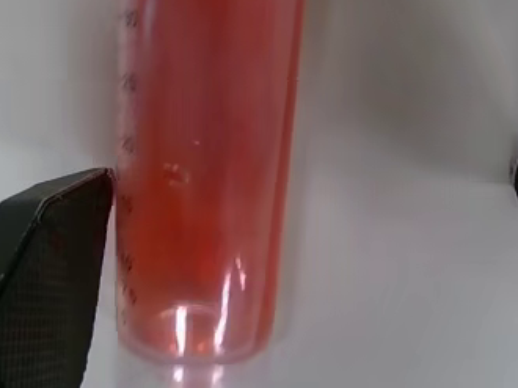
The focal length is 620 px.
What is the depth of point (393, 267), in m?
0.11
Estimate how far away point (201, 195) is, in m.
0.09
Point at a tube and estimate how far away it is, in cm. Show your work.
Location: (215, 63)
Edges: (120, 61), (297, 77)
Apparent size = sqrt((297 - 120)**2 + (77 - 61)**2) = 178 px
Actual size ~ 2.6 cm
Distance = focal length * actual size / apparent size = 620 * 2.6 / 178 = 9.1 cm
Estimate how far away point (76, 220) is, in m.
0.09
